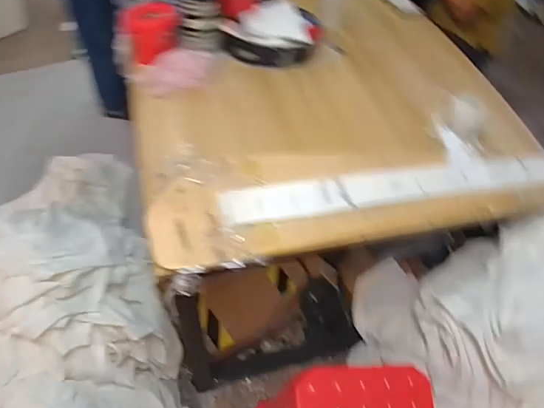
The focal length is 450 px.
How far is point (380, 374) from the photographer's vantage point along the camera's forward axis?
858mm

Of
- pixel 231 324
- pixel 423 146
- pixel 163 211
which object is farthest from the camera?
pixel 231 324

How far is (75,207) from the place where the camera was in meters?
1.477

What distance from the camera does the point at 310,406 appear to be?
0.813m

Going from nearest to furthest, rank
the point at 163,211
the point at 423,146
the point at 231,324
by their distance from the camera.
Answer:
the point at 163,211
the point at 423,146
the point at 231,324

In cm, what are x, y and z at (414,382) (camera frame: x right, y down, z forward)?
(30.1, 36.1, 85.6)

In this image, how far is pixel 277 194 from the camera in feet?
2.685

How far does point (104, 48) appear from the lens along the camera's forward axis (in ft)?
5.512

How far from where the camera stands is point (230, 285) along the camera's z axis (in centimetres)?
125.1

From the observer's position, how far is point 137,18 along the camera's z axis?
3.319ft

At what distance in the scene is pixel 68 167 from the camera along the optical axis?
151.0 cm

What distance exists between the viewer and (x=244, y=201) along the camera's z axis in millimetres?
802

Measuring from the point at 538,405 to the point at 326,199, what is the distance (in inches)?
28.33

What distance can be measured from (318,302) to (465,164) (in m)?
0.657

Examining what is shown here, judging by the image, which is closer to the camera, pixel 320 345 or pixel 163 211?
pixel 163 211

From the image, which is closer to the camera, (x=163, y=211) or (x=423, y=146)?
(x=163, y=211)

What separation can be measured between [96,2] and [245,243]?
1285 mm

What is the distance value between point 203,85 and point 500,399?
3.363ft

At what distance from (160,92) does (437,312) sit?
834 millimetres

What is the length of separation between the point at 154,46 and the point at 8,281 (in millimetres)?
655

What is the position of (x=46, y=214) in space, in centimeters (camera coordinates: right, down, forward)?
(-58.8, 1.2, 108.5)

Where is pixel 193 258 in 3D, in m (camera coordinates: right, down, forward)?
(-0.127, 0.088, 0.729)
